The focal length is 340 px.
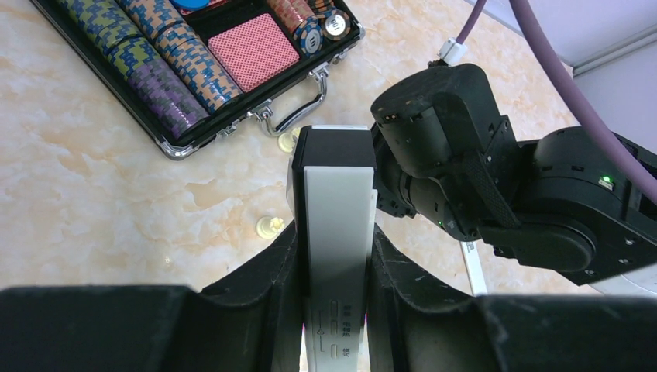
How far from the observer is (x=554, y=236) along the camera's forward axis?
17.3cm

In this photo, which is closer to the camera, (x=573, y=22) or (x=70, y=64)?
(x=70, y=64)

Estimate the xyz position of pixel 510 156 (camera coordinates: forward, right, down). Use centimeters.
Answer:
(21.8, 11.6, -2.0)

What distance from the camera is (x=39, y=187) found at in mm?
278

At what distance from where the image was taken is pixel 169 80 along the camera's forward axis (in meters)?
0.302

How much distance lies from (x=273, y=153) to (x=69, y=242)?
0.675ft

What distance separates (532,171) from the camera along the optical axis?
0.196 metres

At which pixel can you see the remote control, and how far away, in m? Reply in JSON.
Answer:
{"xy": [335, 186], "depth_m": 0.089}

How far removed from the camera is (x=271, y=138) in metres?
0.389

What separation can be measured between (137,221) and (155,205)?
2.0 cm

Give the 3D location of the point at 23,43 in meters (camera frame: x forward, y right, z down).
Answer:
(0.293, -0.274, -0.126)

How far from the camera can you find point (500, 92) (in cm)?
63.6

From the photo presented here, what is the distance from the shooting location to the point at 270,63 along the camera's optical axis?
0.381 m

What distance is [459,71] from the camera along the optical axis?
18.9 cm

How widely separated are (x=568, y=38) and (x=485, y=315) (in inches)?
37.61

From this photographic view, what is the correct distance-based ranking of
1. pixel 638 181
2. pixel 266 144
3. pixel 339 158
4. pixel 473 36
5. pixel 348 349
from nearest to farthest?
pixel 339 158 < pixel 348 349 < pixel 638 181 < pixel 266 144 < pixel 473 36

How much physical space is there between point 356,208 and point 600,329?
0.213ft

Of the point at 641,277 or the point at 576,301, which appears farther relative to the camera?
the point at 641,277
